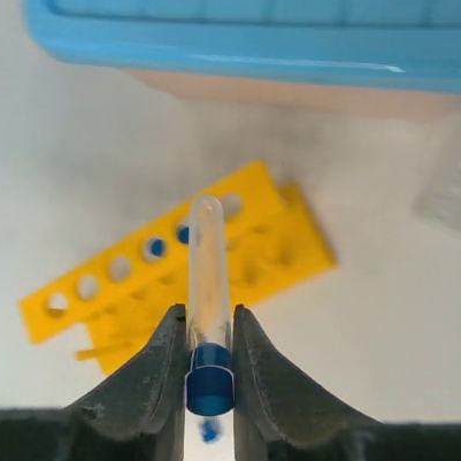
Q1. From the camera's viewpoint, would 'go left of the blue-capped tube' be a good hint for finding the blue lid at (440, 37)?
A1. No

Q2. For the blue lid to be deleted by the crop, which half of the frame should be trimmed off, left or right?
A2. Right

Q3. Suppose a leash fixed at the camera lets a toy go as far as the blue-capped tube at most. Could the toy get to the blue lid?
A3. No

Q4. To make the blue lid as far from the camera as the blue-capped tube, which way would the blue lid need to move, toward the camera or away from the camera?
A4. Toward the camera

